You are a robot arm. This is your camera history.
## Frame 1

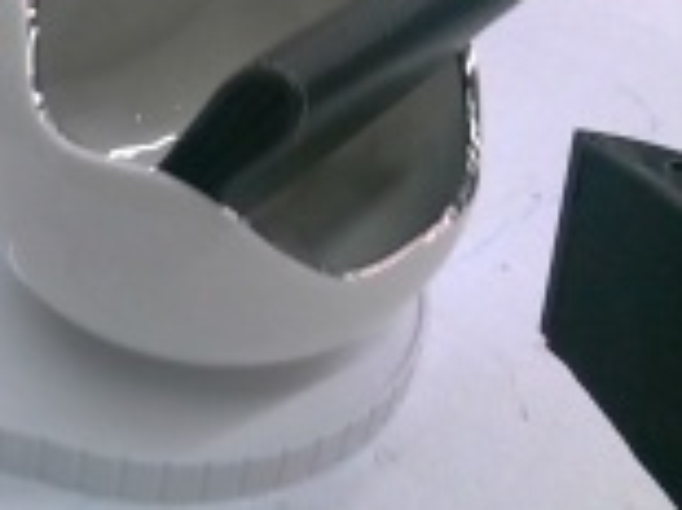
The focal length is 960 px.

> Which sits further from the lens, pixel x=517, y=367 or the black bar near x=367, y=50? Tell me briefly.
Looks like pixel x=517, y=367.
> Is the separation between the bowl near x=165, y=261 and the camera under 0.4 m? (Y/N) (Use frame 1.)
Y
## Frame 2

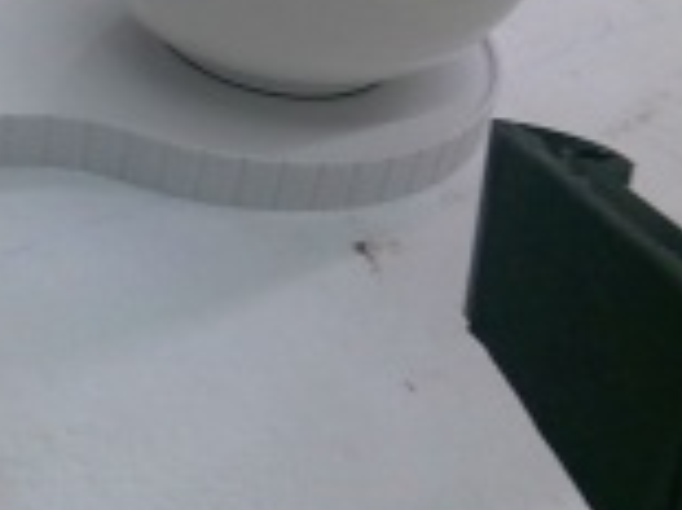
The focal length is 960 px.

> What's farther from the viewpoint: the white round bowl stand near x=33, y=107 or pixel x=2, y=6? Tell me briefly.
Pixel x=2, y=6 is more distant.
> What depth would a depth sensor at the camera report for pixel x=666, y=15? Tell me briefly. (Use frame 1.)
Approximately 0.548 m.
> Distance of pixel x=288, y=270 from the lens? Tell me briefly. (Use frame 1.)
Somewhere near 0.205 m.
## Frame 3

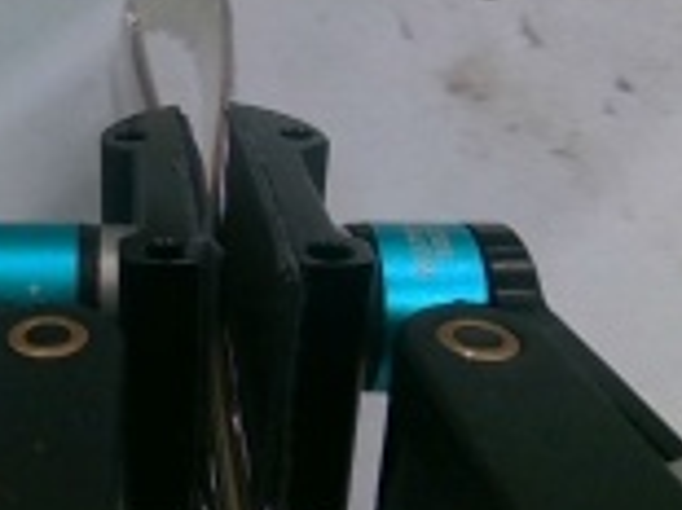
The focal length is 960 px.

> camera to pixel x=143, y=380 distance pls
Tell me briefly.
0.083 m.
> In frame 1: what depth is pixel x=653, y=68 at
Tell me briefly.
Roughly 0.492 m.
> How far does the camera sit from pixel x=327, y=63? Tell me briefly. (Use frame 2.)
About 0.243 m from the camera.
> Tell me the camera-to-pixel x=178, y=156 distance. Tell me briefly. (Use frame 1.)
Pixel x=178, y=156 sits about 0.189 m away.
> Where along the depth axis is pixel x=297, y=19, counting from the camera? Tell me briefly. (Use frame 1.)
Roughly 0.295 m from the viewpoint.
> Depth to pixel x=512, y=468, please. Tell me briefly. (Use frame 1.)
Maybe 0.277 m.
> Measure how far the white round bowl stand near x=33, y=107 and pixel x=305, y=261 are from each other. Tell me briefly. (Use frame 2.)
It's about 0.079 m.
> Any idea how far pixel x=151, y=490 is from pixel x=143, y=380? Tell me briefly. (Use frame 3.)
I'd say 0.011 m.
